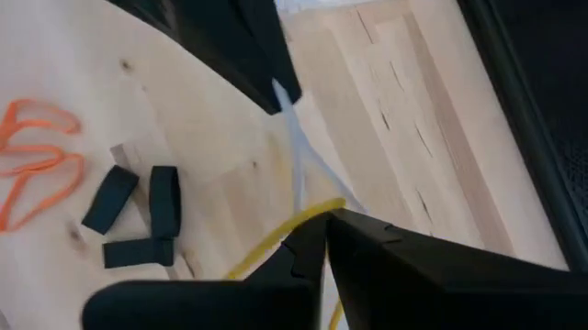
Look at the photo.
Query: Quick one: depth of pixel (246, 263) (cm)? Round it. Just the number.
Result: 26
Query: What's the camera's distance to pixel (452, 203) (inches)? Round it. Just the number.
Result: 11
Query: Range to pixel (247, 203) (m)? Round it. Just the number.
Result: 0.26
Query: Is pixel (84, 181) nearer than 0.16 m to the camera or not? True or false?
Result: False
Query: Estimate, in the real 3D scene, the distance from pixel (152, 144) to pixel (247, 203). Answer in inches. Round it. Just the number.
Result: 4
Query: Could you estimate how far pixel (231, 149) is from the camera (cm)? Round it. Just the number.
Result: 26
